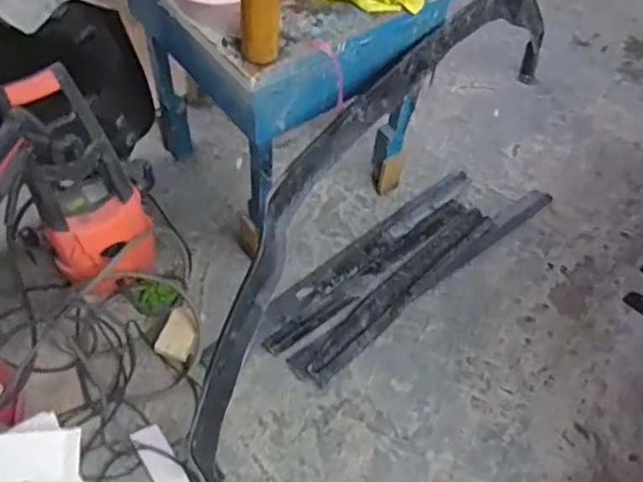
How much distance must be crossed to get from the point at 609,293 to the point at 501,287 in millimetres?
305

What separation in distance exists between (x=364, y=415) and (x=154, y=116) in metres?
1.096

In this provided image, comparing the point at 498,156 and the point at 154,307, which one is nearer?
the point at 154,307

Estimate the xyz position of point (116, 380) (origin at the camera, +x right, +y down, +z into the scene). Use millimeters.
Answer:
(-505, 346, 1514)

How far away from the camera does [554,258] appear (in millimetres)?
1790

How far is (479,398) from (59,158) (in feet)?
3.778

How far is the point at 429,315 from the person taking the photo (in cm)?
167.7

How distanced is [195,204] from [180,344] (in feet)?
1.603

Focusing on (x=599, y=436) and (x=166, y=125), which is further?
(x=166, y=125)

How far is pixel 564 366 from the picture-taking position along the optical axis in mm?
1620

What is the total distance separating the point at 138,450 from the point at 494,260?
1.097m

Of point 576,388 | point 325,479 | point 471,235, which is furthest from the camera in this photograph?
point 471,235

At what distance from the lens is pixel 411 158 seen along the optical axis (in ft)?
6.318

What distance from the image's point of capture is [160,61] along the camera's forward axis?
1.698 m

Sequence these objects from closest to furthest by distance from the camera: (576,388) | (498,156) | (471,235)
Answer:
(576,388) → (471,235) → (498,156)

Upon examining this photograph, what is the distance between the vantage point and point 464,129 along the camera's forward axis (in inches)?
82.48

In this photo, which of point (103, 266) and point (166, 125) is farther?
point (166, 125)

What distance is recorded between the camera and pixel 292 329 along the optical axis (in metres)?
1.620

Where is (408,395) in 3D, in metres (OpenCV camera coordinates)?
(0.228, 0.400, 1.566)

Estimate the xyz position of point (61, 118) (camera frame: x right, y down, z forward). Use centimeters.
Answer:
(-61.6, -29.2, 144.3)

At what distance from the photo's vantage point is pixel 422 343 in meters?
1.633

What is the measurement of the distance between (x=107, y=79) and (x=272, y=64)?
694mm

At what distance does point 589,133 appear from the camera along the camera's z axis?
209.9cm
